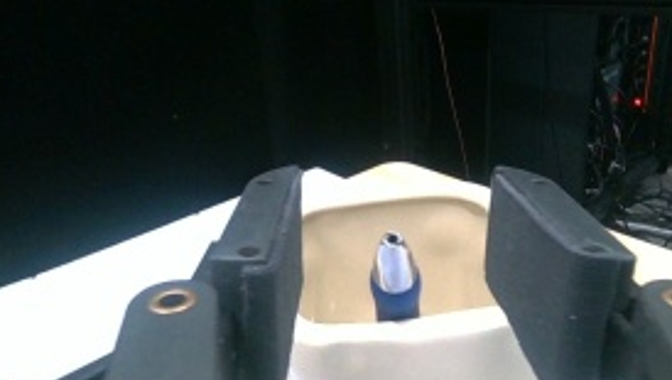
<question>Tell me the distance from the viewpoint to point [481, 104]. Use m.</question>
<answer>1.36 m</answer>
<question>How far is point [609, 219] from me, looking through this camera (m)?</question>
<answer>1.66 m</answer>
<question>How far is point [540, 99] from where the picture was taken (m)?</question>
<answer>1.43 m</answer>
<question>Let me know the depth of point [128, 258]. Use m.</question>
<answer>0.40 m</answer>
<question>What's the straight distance from point [128, 258] over to point [609, 219] (m)?</question>
<answer>1.62 m</answer>
<question>Which is the more distant of point [592, 288] and point [342, 241]?</question>
<answer>point [342, 241]</answer>
<question>How far is point [467, 158] from where the picture was taken (m)?</question>
<answer>1.45 m</answer>
<question>What's the length of the vector from point [481, 104] to point [592, 288] (m)?</question>
<answer>1.35 m</answer>
